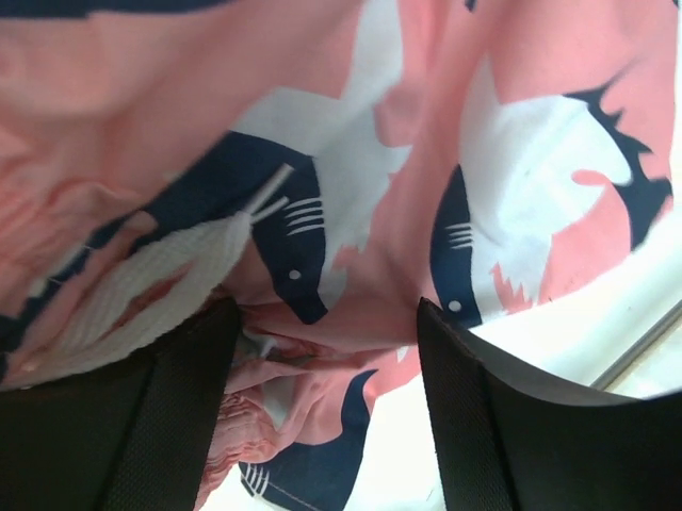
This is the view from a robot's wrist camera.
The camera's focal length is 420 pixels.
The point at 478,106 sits 118 millimetres from the camera.
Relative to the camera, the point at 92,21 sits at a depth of 76 millimetres.
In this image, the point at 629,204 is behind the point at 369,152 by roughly 43 millimetres.
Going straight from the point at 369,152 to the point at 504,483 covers 82 millimetres.
